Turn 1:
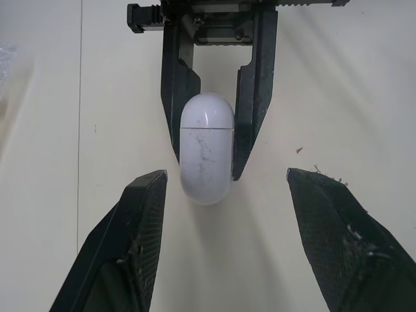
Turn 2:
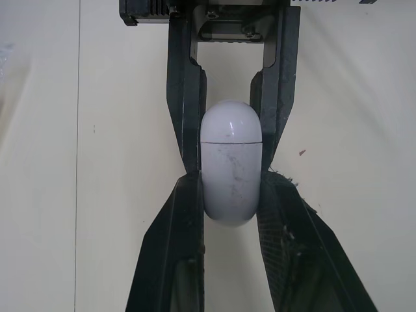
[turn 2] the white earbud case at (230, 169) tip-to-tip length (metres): 0.042
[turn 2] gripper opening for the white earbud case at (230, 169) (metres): 0.020
